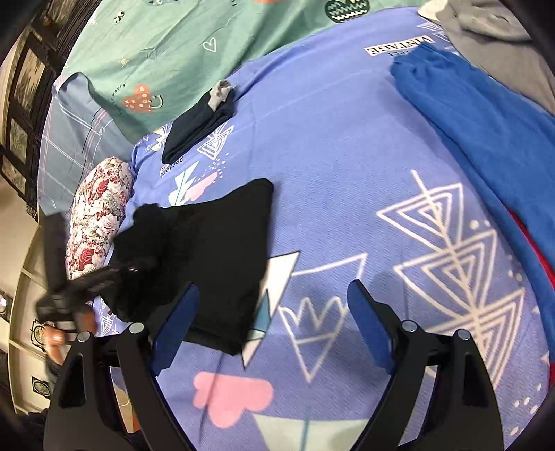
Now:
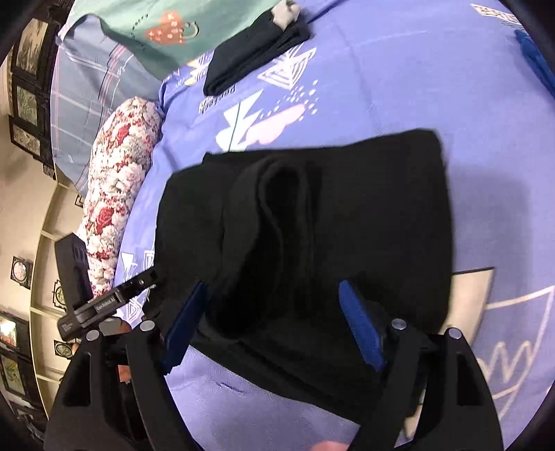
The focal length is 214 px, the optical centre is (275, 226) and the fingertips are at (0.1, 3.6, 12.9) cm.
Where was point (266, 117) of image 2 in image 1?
[197, 182]
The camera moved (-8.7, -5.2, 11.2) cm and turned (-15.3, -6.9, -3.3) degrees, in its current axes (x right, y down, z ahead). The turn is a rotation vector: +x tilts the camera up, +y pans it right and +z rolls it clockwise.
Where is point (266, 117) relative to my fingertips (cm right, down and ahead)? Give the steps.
Same point in image 1: (197, 182)
Lens distortion: too large to triangulate
Estimated depth: about 26.2 cm
Right of the camera: about -1.2 cm
Down from the camera: about -14.8 cm
From the fingertips = (right, down, depth) - fingertips = (-1.2, -14.8, 26.2) - (0.1, 3.6, 12.9) = (-1.3, -18.4, 13.3) cm
Between the fingers? no
